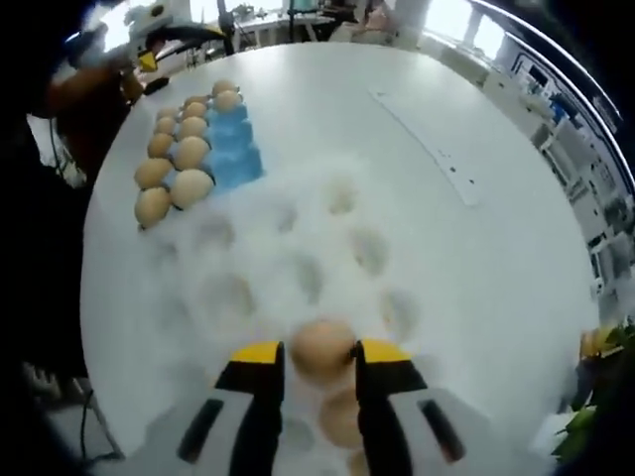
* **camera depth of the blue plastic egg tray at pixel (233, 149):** 19.2 cm
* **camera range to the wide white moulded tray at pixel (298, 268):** 13.9 cm
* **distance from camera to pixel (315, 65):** 34.5 cm
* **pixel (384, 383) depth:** 6.5 cm
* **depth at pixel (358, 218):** 16.0 cm
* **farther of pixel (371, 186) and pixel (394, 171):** Pixel (394, 171)
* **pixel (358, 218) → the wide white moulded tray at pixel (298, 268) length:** 6.1 cm
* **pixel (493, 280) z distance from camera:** 17.0 cm
